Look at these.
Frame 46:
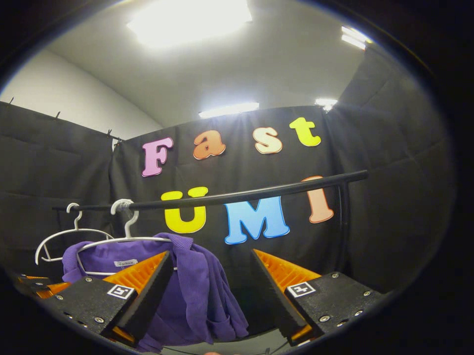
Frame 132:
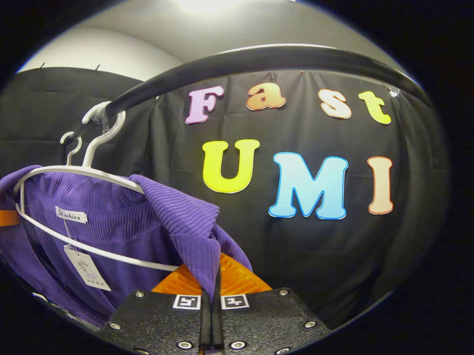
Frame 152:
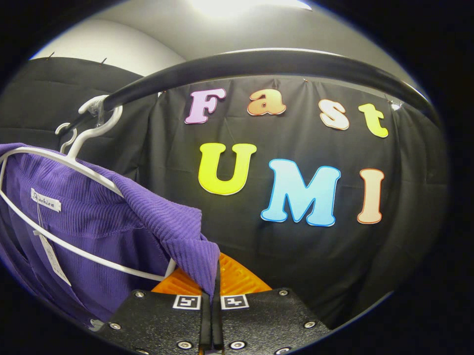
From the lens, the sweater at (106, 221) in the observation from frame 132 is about 131 mm away.
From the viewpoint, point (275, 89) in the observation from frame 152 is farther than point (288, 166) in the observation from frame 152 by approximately 139 mm.
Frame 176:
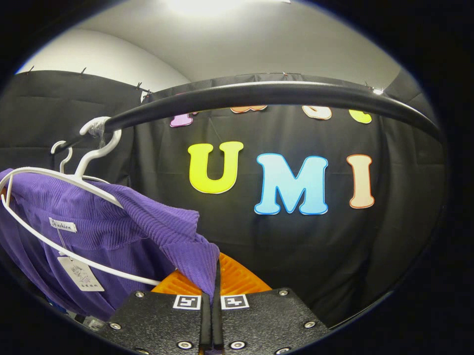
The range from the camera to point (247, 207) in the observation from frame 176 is 739 mm.
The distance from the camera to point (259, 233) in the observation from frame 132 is 667 mm.
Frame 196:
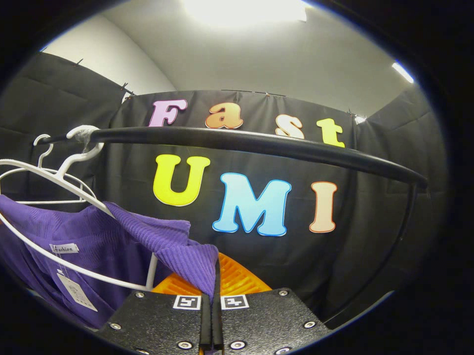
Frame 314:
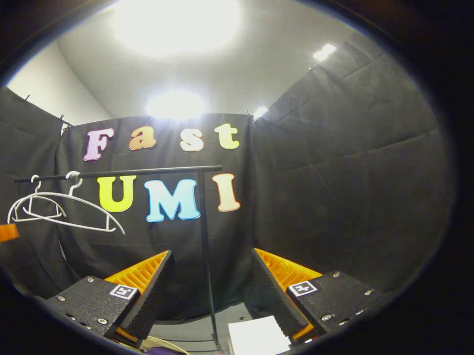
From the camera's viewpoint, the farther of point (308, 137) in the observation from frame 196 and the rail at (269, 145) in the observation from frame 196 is point (308, 137) in the observation from frame 196.
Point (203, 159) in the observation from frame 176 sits 846 mm from the camera.
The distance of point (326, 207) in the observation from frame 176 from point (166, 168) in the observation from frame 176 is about 920 mm.
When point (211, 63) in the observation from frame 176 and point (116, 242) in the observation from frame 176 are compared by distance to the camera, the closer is point (116, 242) in the observation from frame 176.
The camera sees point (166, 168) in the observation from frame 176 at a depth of 899 mm.
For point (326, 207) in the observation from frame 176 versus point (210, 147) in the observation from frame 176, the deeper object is point (210, 147) in the observation from frame 176.
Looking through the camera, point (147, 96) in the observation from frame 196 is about 963 mm away.
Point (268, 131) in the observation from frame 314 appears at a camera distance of 1128 mm.
